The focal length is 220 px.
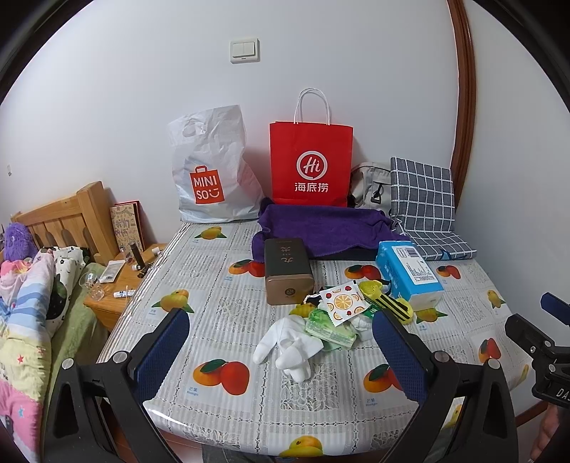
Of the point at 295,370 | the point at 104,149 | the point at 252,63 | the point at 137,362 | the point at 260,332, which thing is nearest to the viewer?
the point at 137,362

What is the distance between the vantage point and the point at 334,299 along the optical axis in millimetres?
314

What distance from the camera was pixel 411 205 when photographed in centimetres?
54.3

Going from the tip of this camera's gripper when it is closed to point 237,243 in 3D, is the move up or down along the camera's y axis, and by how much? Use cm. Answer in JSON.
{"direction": "up", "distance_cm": 4.4}

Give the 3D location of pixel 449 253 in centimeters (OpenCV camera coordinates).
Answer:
(45.1, 1.5, 46.0)

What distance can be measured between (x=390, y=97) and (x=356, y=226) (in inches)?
18.12

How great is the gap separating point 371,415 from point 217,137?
60.8 cm

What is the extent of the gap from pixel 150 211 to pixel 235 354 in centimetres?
73.5

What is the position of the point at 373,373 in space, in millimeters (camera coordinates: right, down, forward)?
(135, 186, 263)

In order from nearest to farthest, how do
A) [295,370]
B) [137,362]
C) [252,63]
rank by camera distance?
[137,362]
[295,370]
[252,63]

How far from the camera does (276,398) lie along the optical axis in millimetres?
241

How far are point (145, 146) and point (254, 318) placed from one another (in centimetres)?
71.6

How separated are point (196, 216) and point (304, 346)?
0.484 m

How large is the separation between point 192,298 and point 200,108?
0.578 metres

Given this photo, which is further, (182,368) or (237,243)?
(237,243)

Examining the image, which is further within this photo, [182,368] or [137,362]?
[182,368]

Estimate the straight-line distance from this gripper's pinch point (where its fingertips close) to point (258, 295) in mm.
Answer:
277

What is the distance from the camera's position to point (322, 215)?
0.627 metres

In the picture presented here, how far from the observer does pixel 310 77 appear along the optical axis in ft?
1.671

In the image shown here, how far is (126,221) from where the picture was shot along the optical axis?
0.740 meters

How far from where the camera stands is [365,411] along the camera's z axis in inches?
8.46

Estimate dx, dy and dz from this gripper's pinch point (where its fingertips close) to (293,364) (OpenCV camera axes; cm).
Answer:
(1.4, 10.4, 10.4)

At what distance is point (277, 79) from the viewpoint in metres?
0.518

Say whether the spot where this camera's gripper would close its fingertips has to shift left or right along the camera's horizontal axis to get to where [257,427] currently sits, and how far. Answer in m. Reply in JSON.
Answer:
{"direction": "left", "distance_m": 0.030}

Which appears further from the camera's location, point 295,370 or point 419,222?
point 419,222

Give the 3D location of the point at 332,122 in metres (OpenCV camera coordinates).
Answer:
(0.162, -0.393, 0.596)

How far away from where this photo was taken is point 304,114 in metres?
0.583
